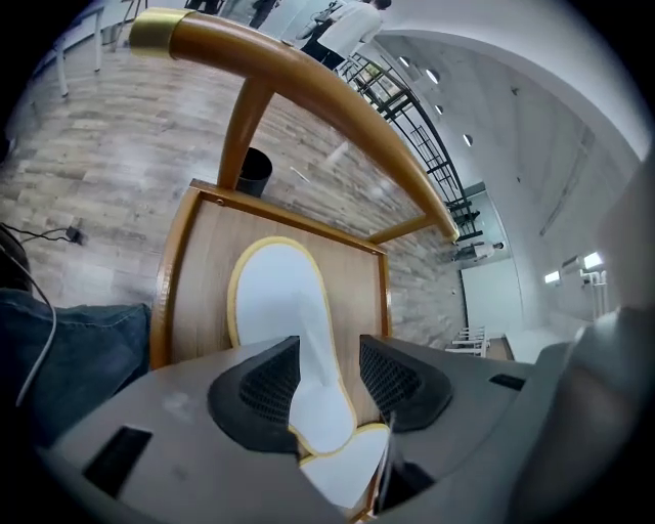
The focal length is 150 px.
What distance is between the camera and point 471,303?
13.726ft

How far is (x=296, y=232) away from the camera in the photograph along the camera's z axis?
0.578ft

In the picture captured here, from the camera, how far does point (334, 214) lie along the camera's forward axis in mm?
1240

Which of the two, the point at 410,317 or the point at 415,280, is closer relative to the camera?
the point at 410,317

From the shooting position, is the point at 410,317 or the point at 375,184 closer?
the point at 410,317

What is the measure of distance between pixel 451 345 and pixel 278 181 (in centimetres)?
429.4

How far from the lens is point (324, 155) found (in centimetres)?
139.2

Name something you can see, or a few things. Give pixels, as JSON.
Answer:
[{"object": "angled slipper", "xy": [271, 296]}]

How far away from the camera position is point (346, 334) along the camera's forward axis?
0.187 m

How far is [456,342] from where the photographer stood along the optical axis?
2695 millimetres

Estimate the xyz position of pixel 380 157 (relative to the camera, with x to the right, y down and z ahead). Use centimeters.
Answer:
(3.9, -8.2, 10.6)

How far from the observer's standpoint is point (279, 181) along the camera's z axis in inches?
38.89

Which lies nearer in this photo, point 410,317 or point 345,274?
point 345,274

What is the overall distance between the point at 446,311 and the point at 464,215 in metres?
3.520

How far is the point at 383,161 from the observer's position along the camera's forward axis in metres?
0.110

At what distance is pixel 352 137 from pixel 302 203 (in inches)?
41.24

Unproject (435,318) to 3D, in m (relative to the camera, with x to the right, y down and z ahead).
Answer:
(1.757, 0.969, 2.230)

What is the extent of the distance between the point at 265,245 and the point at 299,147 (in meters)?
1.461
